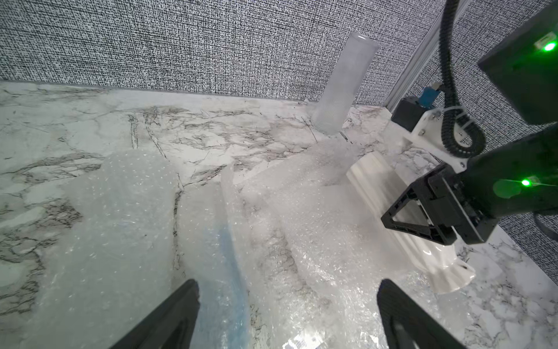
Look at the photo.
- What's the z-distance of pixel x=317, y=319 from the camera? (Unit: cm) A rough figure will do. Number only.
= 25
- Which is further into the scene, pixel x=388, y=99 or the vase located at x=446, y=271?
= pixel x=388, y=99
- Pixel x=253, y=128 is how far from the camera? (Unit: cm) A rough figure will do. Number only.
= 44
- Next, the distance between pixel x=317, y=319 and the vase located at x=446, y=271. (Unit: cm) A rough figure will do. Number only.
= 16
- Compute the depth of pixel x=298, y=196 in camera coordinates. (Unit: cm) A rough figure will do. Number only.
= 36
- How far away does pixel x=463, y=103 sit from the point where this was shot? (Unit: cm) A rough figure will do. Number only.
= 56
